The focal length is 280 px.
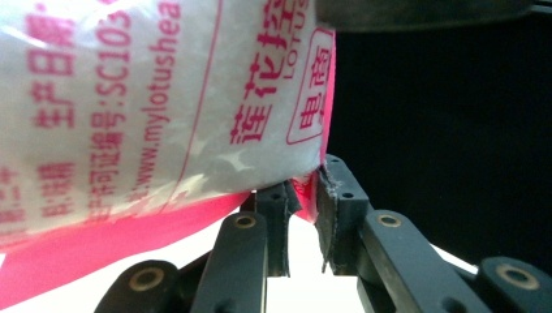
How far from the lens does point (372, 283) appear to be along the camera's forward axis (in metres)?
0.072

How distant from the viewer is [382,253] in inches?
2.40

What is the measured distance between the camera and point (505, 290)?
51 mm

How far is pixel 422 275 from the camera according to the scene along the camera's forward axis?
0.173 feet

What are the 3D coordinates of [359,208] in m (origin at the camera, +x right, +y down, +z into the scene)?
(0.022, 0.014, 0.075)

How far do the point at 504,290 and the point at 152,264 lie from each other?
0.068 metres

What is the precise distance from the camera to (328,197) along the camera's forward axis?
7.9 cm

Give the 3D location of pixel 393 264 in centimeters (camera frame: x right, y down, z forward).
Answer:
(2.3, 2.1, 5.6)

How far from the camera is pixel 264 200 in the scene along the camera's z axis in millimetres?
76

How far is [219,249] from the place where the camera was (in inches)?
2.38

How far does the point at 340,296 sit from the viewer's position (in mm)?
197

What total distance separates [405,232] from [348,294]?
157mm

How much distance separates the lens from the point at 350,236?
0.253 ft

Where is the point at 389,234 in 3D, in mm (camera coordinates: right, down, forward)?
(26, 18, 65)
